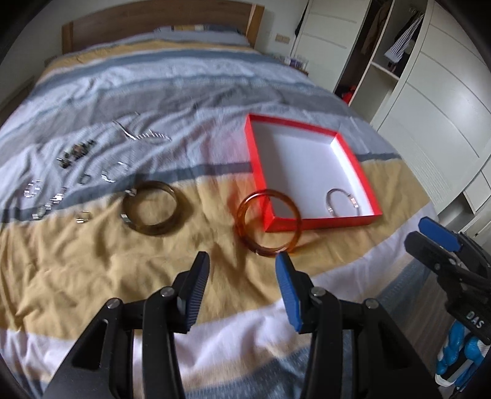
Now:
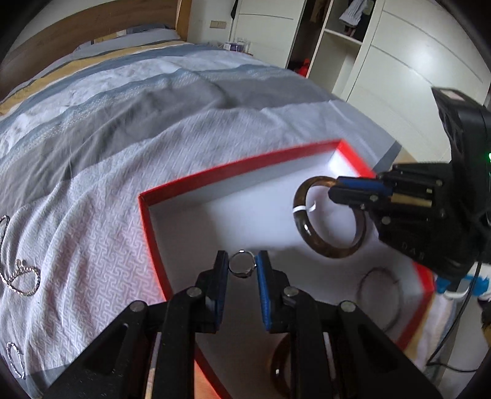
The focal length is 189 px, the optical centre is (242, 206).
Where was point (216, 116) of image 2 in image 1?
[278, 107]
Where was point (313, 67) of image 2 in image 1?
[357, 94]
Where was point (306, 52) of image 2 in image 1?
[354, 80]
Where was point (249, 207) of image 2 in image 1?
[287, 141]
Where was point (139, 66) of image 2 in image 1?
[223, 63]
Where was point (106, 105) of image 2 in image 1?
[210, 83]
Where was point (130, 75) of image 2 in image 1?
[218, 69]
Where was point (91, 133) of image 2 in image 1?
[205, 94]
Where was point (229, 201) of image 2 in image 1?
[279, 137]
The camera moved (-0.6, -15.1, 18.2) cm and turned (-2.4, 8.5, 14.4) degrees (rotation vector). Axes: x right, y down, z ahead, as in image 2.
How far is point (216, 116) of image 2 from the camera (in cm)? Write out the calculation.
Same point in image 1: (278, 107)
Lens distortion: too large to triangulate
Depth ≈ 21.3 cm
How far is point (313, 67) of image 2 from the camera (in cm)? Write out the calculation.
Same point in image 1: (357, 94)
Lens distortion: too large to triangulate
Depth ≈ 102.8 cm
